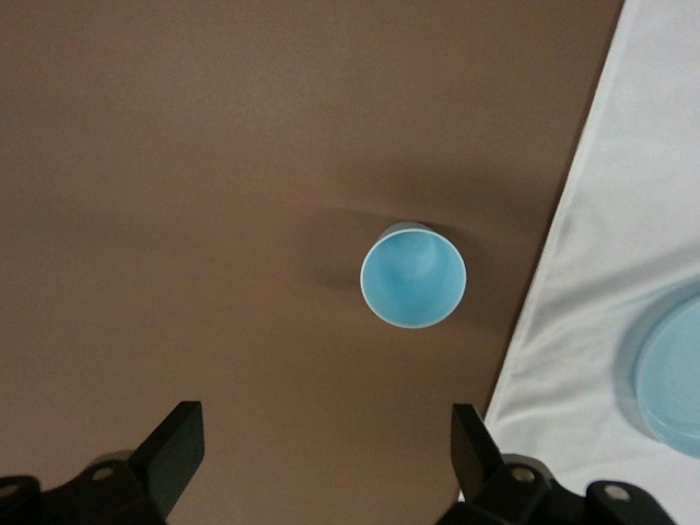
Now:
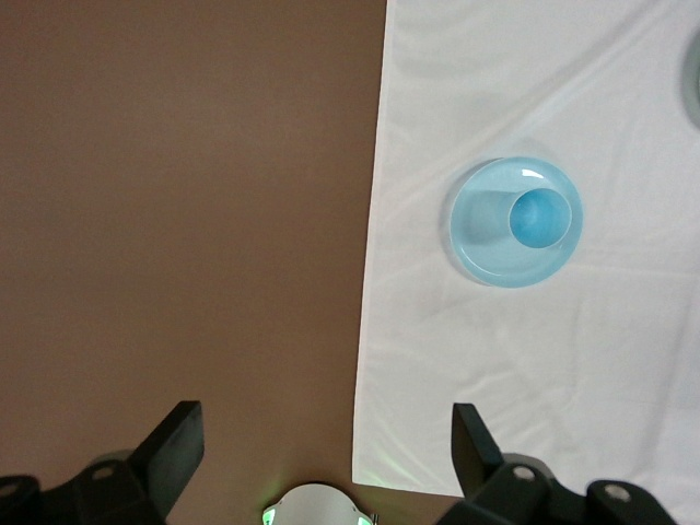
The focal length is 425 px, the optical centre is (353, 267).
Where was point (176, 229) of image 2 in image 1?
[221, 309]
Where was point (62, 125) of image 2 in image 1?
[61, 135]
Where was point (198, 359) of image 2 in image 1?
[231, 479]
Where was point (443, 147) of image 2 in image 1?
[653, 246]
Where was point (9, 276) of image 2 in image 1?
out of view
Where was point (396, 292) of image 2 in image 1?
[530, 434]
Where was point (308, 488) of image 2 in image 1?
out of view
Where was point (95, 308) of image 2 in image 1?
[91, 398]
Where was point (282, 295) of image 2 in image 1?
[365, 417]
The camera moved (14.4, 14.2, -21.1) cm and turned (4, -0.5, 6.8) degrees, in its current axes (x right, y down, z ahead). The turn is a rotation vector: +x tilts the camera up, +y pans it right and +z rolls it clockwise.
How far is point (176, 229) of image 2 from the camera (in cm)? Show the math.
In image 1: (221, 309)
Lens distortion: small
Corrected for the turn = (221, 309) rotated by (-4, 0.5, -6.8) degrees = (231, 354)
Parallax in y = 354 - 229 = 125 px
Pixels from centre = 354 - 267 = 87 px
Depth = (focal length * move down - pixels from centre * move ahead) / parallax = (425 * 14.2 - 87 * (-21.1)) / 125 = (6035 - (-1835.7)) / 125 = 7870.7 / 125 = 63.0 cm
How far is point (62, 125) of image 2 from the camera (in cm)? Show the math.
In image 1: (61, 135)
Lens distortion: small
Corrected for the turn = (61, 135) rotated by (-4, 0.5, -6.8) degrees = (60, 202)
Parallax in y = 202 - 125 = 77 px
Pixels from centre = 202 - 267 = -65 px
Depth = (focal length * move down - pixels from centre * move ahead) / parallax = (425 * 14.2 - (-65) * (-21.1)) / 77 = (6035 - 1371.5) / 77 = 4663.5 / 77 = 60.6 cm
